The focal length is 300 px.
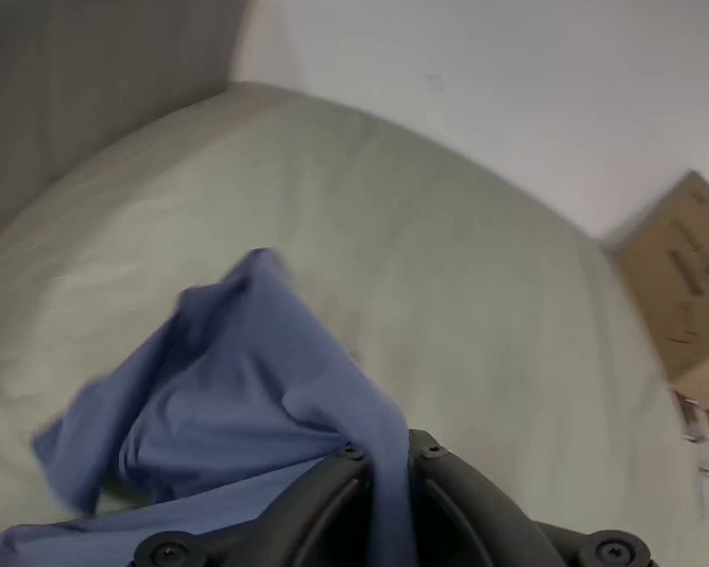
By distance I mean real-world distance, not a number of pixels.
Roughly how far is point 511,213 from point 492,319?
42.2 centimetres

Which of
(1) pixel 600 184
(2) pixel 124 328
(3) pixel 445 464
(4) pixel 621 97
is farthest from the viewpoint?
(1) pixel 600 184

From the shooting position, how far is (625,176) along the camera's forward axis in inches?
27.50

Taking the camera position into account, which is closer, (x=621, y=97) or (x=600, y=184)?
(x=621, y=97)

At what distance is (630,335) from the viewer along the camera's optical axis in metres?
0.550

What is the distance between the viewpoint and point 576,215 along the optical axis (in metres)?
0.862

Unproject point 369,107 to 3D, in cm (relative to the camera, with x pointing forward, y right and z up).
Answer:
(80.9, 3.2, 52.4)

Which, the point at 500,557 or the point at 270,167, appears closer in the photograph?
the point at 500,557

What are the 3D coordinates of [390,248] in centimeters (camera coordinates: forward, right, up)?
(44.3, 5.3, 5.2)

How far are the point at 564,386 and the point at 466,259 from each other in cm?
26.5

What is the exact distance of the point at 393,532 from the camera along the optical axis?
7.4 centimetres

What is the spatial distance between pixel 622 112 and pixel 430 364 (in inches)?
38.09

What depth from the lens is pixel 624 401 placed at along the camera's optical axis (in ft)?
1.272

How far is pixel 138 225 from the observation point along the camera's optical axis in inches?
13.33

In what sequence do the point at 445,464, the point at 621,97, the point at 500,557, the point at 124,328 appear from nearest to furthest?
the point at 500,557 < the point at 445,464 < the point at 124,328 < the point at 621,97

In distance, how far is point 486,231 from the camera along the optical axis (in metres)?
0.580

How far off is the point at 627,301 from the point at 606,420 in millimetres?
565

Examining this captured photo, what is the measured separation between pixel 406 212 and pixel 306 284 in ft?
0.845

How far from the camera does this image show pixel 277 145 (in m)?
0.559

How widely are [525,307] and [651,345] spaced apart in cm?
59.7

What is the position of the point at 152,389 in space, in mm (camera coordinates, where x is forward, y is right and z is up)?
(218, -179, -87)

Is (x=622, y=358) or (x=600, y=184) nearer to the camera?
(x=622, y=358)

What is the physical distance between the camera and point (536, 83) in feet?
2.046
